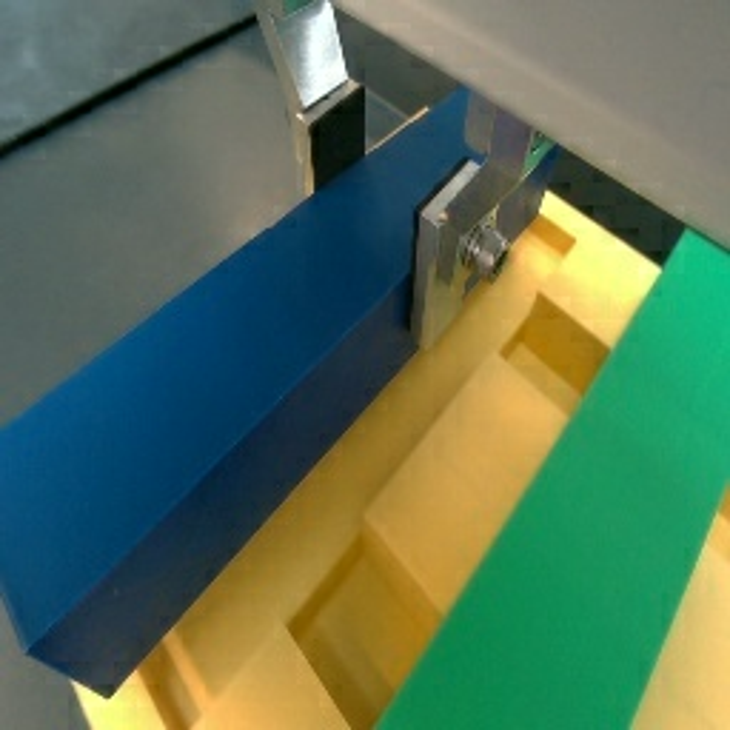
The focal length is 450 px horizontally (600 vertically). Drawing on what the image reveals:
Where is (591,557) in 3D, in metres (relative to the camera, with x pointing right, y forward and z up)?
(0.056, 0.105, -0.034)

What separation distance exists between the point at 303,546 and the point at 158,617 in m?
0.049

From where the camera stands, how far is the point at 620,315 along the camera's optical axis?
0.176m

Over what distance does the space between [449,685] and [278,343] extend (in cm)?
6.8

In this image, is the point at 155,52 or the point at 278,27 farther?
the point at 155,52

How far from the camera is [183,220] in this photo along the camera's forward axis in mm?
278

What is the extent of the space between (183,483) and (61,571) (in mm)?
24

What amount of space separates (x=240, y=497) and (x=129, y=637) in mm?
32

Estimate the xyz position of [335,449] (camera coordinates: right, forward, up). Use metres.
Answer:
(-0.008, 0.157, -0.022)

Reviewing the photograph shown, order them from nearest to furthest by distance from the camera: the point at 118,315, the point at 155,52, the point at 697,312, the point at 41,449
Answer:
the point at 41,449
the point at 697,312
the point at 118,315
the point at 155,52

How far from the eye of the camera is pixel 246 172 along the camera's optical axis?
30.1 centimetres

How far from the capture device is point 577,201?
0.882 feet

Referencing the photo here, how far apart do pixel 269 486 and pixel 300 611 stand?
1.54 inches

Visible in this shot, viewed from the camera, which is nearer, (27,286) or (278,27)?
(278,27)

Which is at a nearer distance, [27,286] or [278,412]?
[278,412]

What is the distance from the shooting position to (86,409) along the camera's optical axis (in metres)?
0.097

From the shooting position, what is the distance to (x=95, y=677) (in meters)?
0.093

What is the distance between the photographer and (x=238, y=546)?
0.376 feet

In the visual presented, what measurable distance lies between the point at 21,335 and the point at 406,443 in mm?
214

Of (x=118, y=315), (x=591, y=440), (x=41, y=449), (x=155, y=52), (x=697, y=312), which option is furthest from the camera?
(x=155, y=52)

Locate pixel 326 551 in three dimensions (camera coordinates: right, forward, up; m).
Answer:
(-0.010, 0.140, -0.044)

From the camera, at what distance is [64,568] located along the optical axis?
82mm

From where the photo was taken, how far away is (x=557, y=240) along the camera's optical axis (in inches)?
8.00
